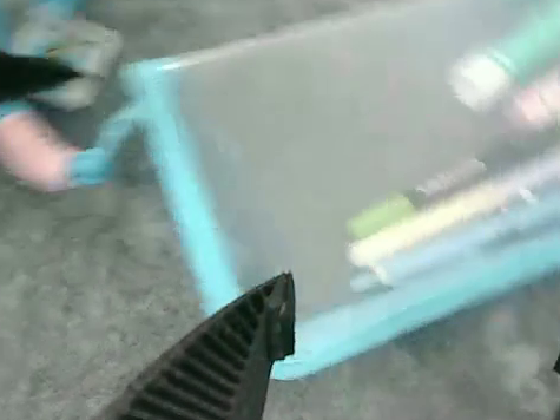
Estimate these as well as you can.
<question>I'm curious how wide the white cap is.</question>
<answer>2.2 cm</answer>
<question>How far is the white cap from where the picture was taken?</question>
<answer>22.8 cm</answer>
